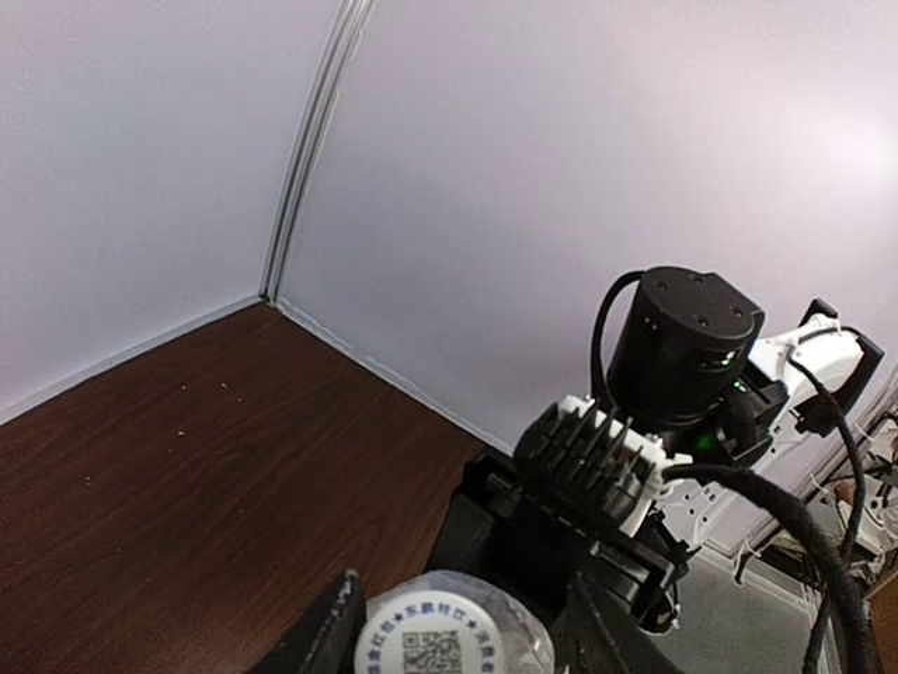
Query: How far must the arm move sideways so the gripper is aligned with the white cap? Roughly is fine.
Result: 7 mm left
